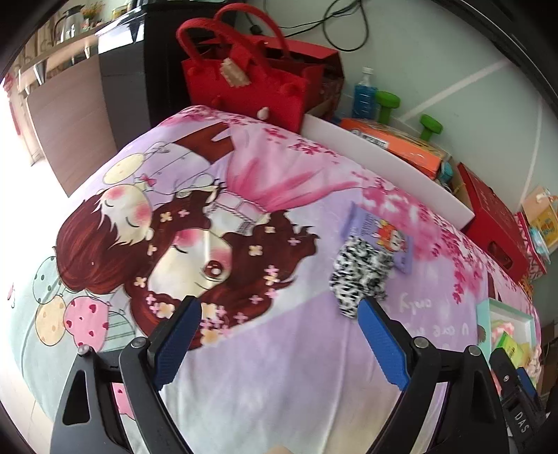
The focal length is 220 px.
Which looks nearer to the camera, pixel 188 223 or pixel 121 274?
pixel 121 274

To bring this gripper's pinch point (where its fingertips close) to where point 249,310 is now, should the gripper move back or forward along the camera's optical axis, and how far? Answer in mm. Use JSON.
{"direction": "forward", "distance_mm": 51}

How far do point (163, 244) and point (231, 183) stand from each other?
11.5cm

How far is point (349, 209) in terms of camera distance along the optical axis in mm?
256

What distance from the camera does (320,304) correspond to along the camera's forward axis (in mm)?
195

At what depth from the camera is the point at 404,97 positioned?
44.6 centimetres

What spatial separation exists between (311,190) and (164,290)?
21.7cm

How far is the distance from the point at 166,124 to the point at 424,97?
66.8cm

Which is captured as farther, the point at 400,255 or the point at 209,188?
the point at 209,188

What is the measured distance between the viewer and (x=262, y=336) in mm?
170

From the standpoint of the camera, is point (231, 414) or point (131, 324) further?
point (131, 324)

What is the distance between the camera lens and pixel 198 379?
0.459 ft

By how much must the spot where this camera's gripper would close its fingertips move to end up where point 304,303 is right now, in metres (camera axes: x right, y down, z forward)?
(0.025, 0.024, 0.063)

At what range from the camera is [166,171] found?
239 mm

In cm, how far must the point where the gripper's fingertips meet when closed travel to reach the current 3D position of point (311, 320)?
7.3

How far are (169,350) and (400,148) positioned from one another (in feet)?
1.471

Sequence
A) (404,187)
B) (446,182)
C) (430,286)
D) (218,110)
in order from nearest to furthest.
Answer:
(430,286) → (404,187) → (218,110) → (446,182)

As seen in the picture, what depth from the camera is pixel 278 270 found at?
0.209 meters

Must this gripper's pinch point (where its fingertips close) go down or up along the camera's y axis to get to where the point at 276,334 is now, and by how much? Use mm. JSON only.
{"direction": "down", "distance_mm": 46}

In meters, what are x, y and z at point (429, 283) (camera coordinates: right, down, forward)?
(0.205, 0.058, 0.234)

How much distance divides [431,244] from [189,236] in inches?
13.33

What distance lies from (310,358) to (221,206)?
0.606ft

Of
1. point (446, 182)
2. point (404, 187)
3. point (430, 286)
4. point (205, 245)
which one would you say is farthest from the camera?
point (446, 182)

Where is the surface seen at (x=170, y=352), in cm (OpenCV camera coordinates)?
(-4.3, 4.5, 7.0)

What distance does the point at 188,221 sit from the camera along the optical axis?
21.9 centimetres

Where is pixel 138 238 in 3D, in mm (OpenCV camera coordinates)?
(-150, -2, 197)

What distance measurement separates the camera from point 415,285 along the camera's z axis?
22.9 centimetres
